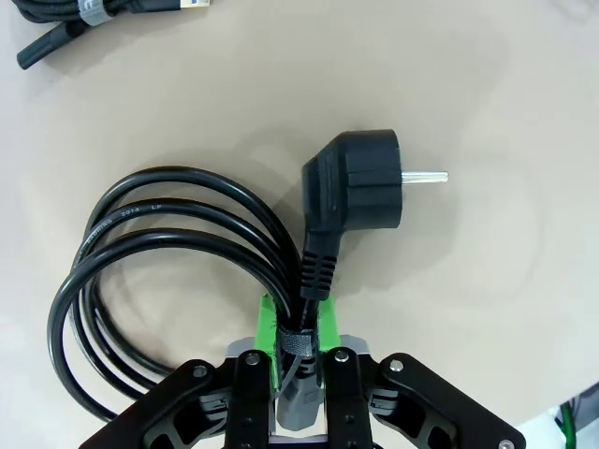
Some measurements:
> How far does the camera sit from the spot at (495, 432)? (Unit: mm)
69 mm
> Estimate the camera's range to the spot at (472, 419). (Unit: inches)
3.0 in
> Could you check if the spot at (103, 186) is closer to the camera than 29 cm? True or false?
true
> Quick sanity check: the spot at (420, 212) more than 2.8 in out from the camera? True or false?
true
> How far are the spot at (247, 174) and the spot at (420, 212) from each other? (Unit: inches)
3.1 in
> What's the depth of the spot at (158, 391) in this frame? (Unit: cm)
8.9 cm
